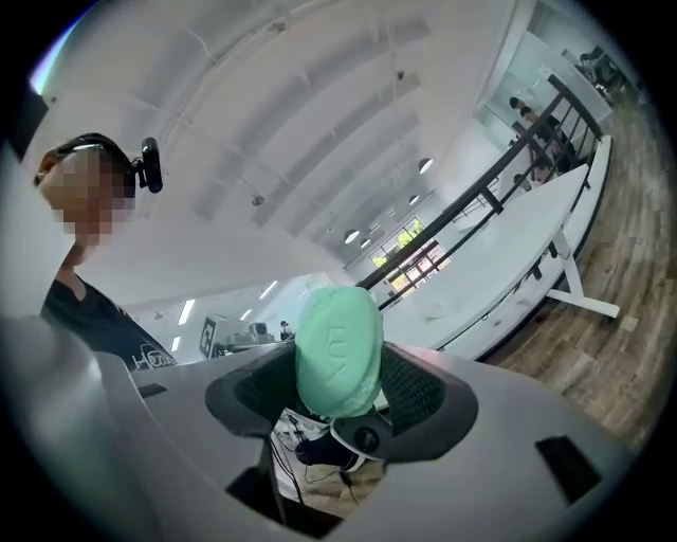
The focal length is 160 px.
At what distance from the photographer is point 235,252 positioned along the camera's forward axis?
286.7 centimetres

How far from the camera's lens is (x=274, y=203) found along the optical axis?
3618 millimetres

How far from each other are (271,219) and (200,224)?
191.8cm

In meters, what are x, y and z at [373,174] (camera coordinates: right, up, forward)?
(1.202, 3.182, 4.920)

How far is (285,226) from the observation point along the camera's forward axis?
459.3cm

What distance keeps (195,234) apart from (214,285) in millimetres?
977

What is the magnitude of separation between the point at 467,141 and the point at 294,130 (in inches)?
178.91

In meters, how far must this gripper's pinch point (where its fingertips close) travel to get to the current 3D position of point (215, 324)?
0.172

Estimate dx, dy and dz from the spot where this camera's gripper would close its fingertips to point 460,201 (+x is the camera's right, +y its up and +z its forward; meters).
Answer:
(0.868, 0.519, 0.812)

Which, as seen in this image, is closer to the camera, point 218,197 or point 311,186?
point 218,197

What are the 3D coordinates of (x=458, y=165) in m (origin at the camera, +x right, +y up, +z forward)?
(4.033, 3.430, 4.073)

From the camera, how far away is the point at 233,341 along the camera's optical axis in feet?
0.586

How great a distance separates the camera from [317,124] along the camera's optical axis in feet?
8.478

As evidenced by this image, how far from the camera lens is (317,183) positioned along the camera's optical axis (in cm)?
401.6

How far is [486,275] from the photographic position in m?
0.461

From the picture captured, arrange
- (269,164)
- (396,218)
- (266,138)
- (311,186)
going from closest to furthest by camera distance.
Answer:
(266,138)
(269,164)
(311,186)
(396,218)

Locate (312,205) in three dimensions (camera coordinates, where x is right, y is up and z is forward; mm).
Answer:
(-782, 1855, 4587)

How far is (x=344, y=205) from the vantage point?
5.444 m

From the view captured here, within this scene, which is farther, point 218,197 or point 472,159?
point 472,159

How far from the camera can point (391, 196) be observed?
6.558m

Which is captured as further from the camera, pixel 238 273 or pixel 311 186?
pixel 311 186

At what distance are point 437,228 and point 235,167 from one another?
301.2 cm

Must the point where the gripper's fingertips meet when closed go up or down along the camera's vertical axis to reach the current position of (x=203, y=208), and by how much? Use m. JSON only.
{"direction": "up", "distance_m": 1.152}

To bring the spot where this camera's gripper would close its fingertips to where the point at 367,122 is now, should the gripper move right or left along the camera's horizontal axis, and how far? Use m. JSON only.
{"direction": "right", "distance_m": 0.711}

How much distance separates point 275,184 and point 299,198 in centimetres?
94.1

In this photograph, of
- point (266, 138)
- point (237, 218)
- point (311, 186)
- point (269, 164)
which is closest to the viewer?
point (266, 138)

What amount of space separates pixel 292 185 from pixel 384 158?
3.230m
